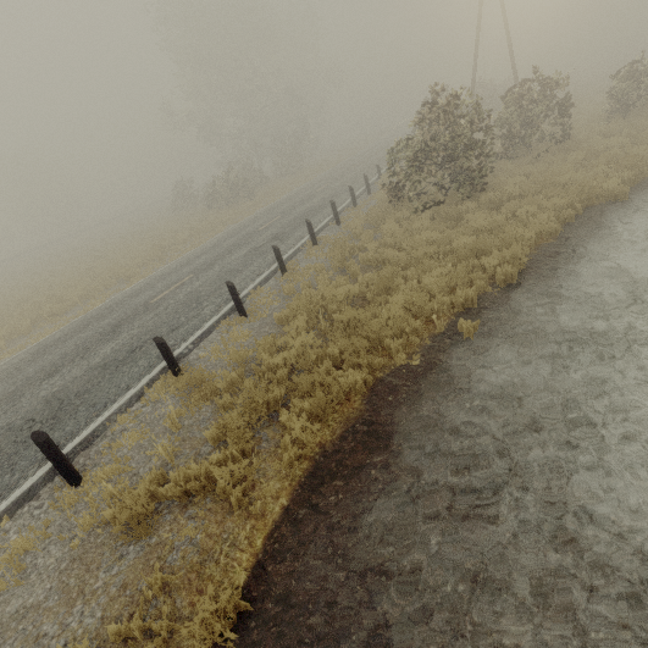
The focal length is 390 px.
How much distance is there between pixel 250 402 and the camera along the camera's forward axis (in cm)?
616

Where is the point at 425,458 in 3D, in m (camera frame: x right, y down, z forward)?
(1.30, 1.71, 4.97)

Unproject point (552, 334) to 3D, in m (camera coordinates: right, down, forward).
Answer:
(3.78, 0.18, 6.41)

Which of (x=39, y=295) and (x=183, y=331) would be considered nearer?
(x=183, y=331)

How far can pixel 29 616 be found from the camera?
4320 mm

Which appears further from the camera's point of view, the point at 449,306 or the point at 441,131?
the point at 441,131

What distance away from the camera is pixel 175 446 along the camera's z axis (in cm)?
626

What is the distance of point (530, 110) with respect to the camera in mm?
16176

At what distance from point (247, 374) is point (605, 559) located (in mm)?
5881

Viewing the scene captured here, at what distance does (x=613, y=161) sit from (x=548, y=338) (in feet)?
31.5

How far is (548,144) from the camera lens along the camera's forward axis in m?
16.9

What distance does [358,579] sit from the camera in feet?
12.8

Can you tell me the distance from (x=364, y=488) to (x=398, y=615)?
1419 millimetres

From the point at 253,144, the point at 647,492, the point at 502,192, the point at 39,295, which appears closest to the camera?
the point at 647,492

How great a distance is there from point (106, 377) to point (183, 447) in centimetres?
379

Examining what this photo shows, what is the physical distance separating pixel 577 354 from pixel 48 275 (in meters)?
30.1

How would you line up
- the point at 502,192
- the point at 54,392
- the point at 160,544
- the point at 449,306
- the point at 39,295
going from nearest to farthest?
the point at 160,544 → the point at 449,306 → the point at 54,392 → the point at 502,192 → the point at 39,295

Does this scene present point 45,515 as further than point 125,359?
No

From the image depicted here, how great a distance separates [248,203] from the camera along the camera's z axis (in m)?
28.3

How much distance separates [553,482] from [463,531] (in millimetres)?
1156

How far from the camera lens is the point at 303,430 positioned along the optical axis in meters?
5.52

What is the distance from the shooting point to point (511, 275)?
8089mm
